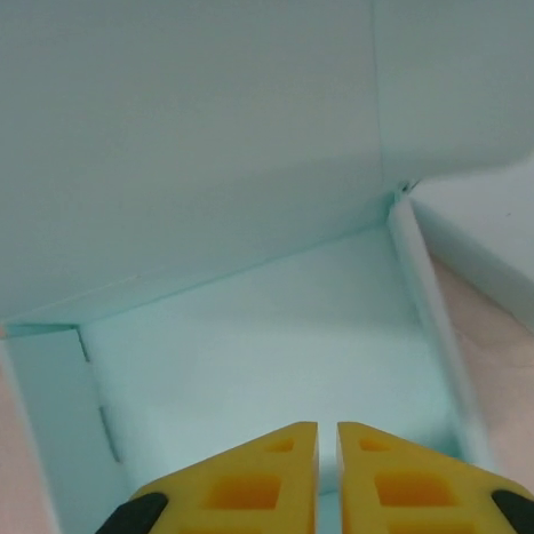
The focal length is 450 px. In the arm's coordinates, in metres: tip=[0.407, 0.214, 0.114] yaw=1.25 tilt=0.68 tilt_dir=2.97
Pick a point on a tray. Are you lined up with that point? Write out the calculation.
Tray: at (269, 342)
Going straight down, the gripper lands at: (352, 409)
Gap right in the picture ≈ -0.034 m
Gap up in the picture ≈ 0.028 m
Picture right, in the arm's axes = (cos(yaw), sin(yaw)) = (cos(1.25), sin(1.25)) = (0.315, 0.949)
Picture up, in the arm's axes = (-sin(yaw), cos(yaw)) = (-0.949, 0.315)
Move = gap right * picture right + gap up * picture up = -0.034 * (0.315, 0.949) + 0.028 * (-0.949, 0.315) = (-0.037, -0.023) m
Goal = tip + move = (0.407, 0.214) + (-0.037, -0.023) = (0.370, 0.191) m
Distance to move = sqrt((-0.037)^2 + (-0.023)^2) = 0.044 m
Lined up (within 0.02 m)? 0.044 >= 0.02, so no
